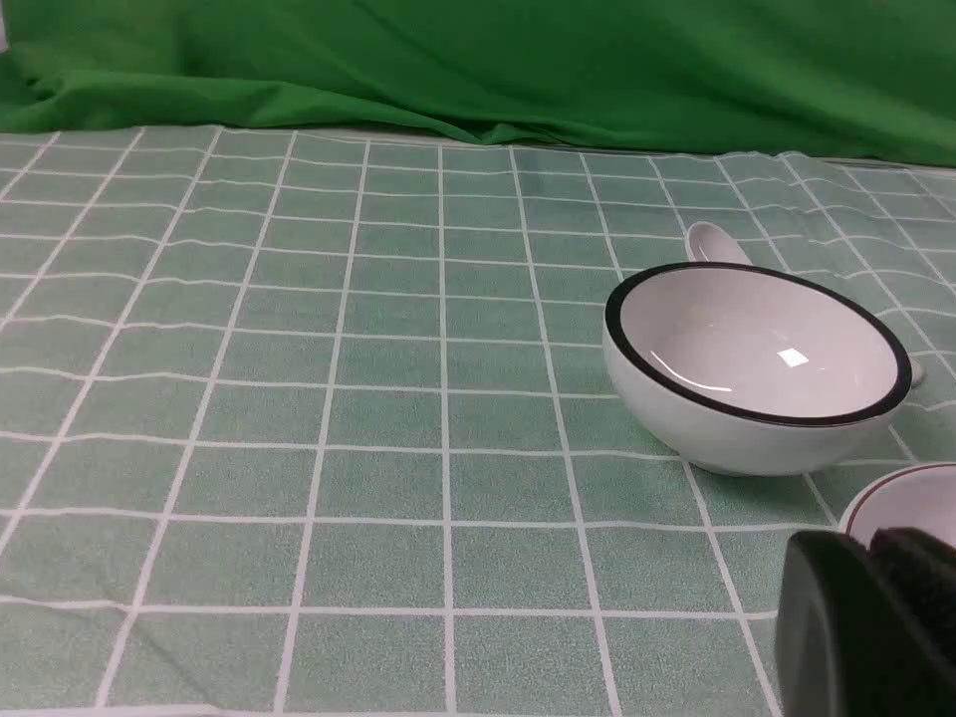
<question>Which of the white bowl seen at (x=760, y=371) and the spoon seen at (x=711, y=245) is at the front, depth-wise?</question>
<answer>the white bowl</answer>
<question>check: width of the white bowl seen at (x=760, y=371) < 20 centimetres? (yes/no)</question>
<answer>yes</answer>
